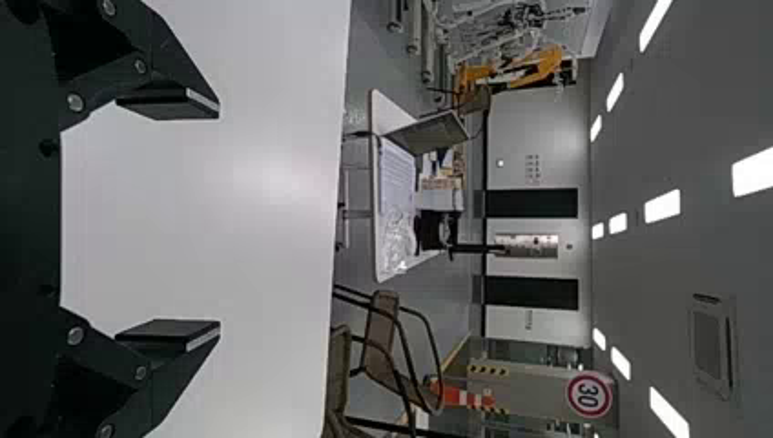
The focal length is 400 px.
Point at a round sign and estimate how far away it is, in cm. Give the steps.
Position in the image: (589, 395)
Edge pixels: (572, 379), (605, 413)
Apparent span = √((605 − 572)² + (413 − 379)²) = 47 px
Real span ≈ 47.5 cm
Distance = focal length × real span / apparent span = 400 × 47.5 / 47 = 404.3 cm
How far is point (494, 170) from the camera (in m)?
10.143
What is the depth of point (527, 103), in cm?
989.1
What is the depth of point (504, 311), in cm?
1011.3
